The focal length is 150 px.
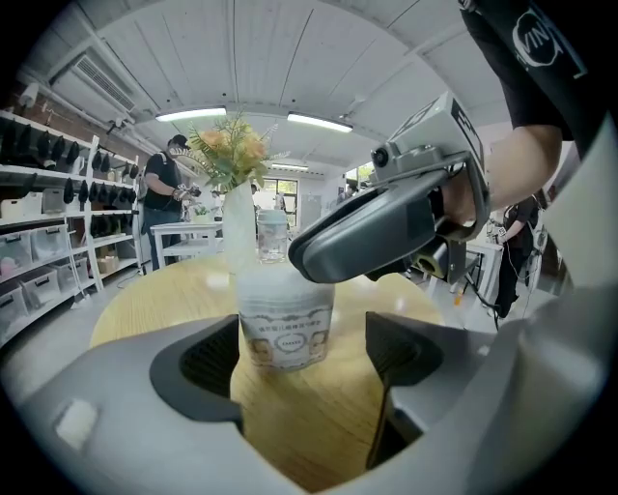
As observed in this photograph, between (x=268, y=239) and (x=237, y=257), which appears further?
(x=268, y=239)

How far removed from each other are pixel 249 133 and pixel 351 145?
4412mm

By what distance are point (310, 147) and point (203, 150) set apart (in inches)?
179.70

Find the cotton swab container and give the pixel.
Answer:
[287,330]

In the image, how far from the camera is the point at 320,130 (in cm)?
291.3

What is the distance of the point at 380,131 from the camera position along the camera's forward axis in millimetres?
2640

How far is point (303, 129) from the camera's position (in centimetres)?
289.7

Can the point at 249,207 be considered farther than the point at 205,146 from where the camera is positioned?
Yes

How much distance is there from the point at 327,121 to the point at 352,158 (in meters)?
2.64

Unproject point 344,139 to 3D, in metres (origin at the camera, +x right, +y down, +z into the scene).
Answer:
(0.982, -2.760, 3.269)

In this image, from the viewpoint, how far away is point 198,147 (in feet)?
0.65

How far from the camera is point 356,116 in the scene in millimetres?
2289

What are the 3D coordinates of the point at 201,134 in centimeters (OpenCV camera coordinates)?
(-18.4, -19.3, 18.5)

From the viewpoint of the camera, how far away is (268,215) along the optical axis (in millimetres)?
423

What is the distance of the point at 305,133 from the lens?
3.12 metres

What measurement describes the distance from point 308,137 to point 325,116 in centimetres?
97.8

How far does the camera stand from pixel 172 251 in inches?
42.73

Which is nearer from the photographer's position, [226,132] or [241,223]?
[226,132]
